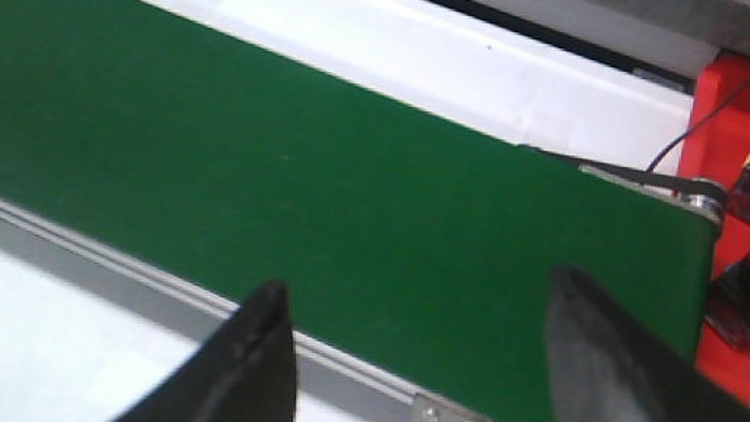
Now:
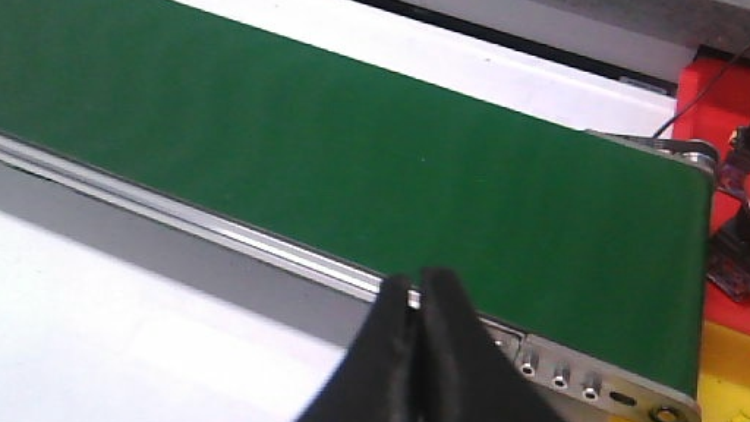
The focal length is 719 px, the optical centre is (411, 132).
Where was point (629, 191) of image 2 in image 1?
[623, 245]
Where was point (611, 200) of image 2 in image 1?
[602, 257]
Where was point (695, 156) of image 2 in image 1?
[699, 200]
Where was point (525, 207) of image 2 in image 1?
[506, 266]
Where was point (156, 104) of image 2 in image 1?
[111, 133]
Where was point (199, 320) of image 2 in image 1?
[161, 365]
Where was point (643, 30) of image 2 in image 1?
[661, 26]
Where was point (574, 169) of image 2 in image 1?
[565, 217]
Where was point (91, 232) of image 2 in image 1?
[52, 258]
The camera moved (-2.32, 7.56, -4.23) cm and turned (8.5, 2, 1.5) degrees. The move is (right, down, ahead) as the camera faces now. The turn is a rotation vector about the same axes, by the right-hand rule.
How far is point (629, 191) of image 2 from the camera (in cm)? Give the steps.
Same point in image 1: (623, 245)
Lens distortion: small
Without the rotation = (623, 245) rotated by (-8.5, -2, -1.5) degrees = (607, 351)
Parallax in y = 351 - 191 = 160 px
Pixels from centre = 351 - 132 = 219 px
Depth = (focal length * move down - pixels from centre * move ahead) / parallax = (719 * 7.56 - 219 * (-4.23)) / 160 = (5435.64 - (-926.37)) / 160 = 6362.01 / 160 = 39.8 cm
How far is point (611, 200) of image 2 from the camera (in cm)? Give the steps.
Same point in image 1: (602, 257)
Lens distortion: small
Without the rotation = (602, 257) rotated by (-8.5, -2, -1.5) degrees = (587, 364)
Parallax in y = 364 - 200 = 164 px
Pixels from centre = 364 - 132 = 232 px
Depth = (focal length * move down - pixels from centre * move ahead) / parallax = (719 * 7.56 - 232 * (-4.23)) / 164 = (5435.64 - (-981.36)) / 164 = 6417 / 164 = 39.1 cm
